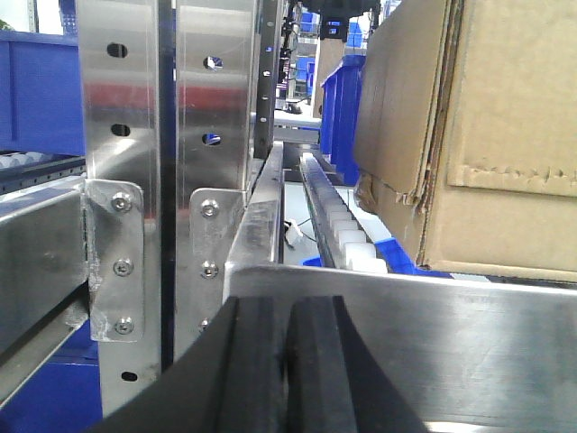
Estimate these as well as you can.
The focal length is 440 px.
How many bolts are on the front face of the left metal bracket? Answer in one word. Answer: Three
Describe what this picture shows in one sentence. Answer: A metal frame with bolted brackets stands beside a track of white rollers, with brown cardboard on the right, blue bins behind, and a dark blurry gripper at the bottom.
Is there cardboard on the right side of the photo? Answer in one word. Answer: Yes
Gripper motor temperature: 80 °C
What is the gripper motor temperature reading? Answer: 80 °C
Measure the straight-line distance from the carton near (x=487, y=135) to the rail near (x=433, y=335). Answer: 11.9 cm
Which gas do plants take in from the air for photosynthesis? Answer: Carbon dioxide
